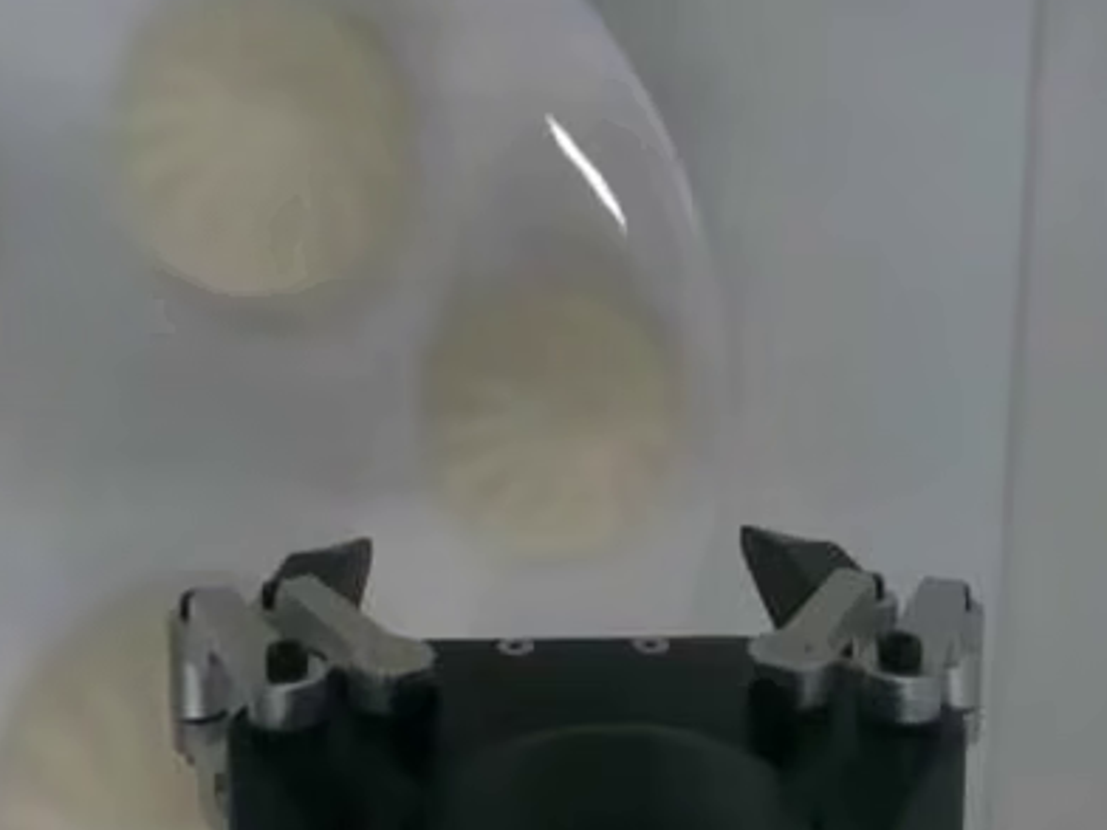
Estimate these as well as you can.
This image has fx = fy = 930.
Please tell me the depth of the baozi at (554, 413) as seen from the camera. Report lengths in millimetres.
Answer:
291 millimetres
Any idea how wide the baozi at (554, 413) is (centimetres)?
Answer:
8.3 centimetres
